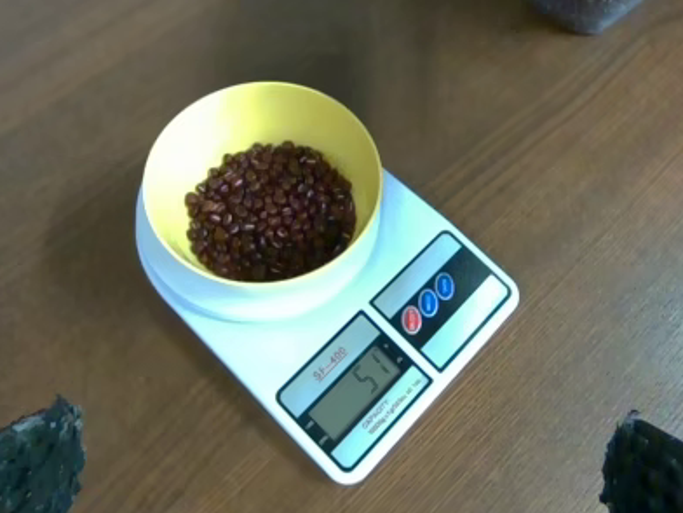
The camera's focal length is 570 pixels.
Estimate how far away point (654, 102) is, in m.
0.42
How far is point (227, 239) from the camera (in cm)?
31.0
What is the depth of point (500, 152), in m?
0.40
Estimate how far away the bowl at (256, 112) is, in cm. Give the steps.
Actual size ≈ 12.8 cm
Edges: (262, 82), (262, 318)
Apparent size = 318 − 82 = 236 px
Distance = focal length × actual size ÷ apparent size = 570 × 12.8 ÷ 236 = 30.9 cm
